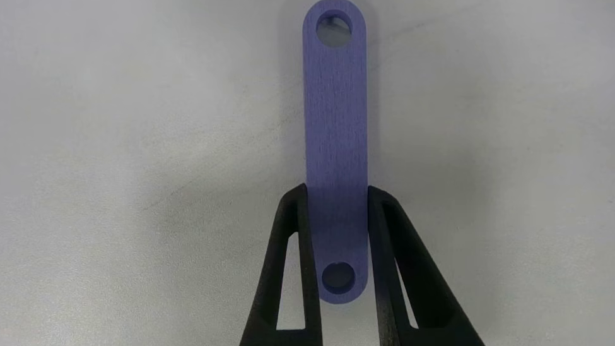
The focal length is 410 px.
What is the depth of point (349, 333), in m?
0.132
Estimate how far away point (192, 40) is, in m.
0.120
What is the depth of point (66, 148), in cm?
12.5
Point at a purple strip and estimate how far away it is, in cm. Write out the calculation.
Position in the image: (335, 119)
Opposite edges: (306, 151), (367, 150)
Size in pixels = sqrt((367 - 306)^2 + (151 - 150)^2) = 61 px
True size ≈ 1.7 cm
Distance = focal length * true size / size in pixels = 410 * 1.7 / 61 = 11.4 cm
